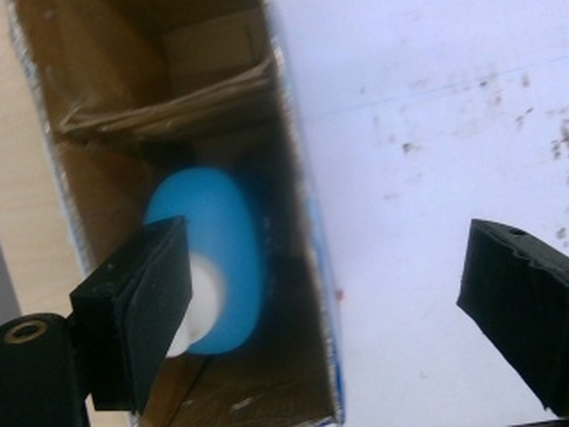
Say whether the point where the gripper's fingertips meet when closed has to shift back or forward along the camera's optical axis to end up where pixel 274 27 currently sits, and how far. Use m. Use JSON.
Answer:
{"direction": "forward", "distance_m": 0.033}

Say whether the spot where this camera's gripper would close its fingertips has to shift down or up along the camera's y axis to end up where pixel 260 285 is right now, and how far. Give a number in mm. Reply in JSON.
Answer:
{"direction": "down", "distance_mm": 25}

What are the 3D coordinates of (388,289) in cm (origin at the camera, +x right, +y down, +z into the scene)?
(8.8, 6.4, 32.7)

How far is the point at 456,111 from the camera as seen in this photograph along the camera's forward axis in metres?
0.30

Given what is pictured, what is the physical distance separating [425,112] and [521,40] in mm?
89

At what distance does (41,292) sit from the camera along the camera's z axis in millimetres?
372

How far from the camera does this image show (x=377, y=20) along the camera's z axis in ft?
0.99

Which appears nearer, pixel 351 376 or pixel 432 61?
pixel 432 61

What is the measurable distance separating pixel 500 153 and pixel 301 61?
0.18 meters

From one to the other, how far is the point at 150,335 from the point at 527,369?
7.6 cm

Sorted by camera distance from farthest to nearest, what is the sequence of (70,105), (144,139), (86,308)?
(144,139), (70,105), (86,308)

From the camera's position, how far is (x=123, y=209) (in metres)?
0.20

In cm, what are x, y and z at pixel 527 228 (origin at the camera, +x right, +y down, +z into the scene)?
(19.8, 1.2, 31.2)

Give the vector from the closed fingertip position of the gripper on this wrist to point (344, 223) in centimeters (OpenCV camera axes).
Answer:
(3.9, 0.1, 20.9)

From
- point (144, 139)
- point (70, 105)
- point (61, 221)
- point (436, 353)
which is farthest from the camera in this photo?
point (61, 221)

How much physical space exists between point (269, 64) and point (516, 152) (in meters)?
0.25

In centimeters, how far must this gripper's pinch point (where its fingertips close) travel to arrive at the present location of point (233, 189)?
7.3

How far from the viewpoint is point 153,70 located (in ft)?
0.92

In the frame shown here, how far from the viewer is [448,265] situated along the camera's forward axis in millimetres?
321

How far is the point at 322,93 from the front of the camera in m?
0.31

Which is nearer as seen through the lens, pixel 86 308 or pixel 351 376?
pixel 86 308

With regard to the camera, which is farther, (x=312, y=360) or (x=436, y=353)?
(x=436, y=353)

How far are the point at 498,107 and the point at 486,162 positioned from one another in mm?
44

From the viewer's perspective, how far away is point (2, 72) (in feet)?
1.13

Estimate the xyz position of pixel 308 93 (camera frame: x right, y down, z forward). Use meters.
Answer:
(0.019, -0.097, 0.312)

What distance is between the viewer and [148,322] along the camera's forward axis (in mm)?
75

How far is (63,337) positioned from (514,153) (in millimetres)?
335
